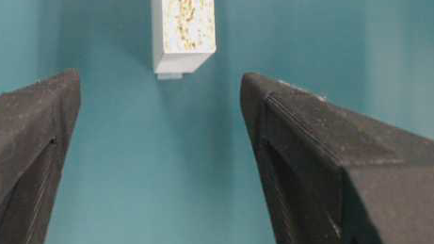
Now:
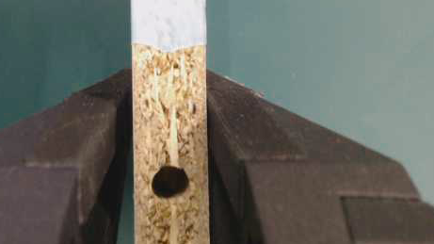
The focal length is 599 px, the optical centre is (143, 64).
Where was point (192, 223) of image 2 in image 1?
out of view
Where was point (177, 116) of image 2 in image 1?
out of view
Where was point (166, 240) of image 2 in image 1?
out of view
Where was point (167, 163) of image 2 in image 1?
out of view
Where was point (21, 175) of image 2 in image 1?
on the gripper
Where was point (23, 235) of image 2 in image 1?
on the gripper
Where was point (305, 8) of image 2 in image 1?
out of view
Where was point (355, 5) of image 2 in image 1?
out of view
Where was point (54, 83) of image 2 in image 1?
out of view
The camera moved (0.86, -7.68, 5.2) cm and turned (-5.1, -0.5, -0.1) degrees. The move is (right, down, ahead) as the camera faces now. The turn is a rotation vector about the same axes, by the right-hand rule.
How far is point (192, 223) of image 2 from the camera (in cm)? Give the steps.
In image 1: out of view, so can't triangulate
Depth ≈ 14.1 cm
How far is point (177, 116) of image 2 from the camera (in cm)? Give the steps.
In image 1: out of view, so can't triangulate
Depth ≈ 14.2 cm
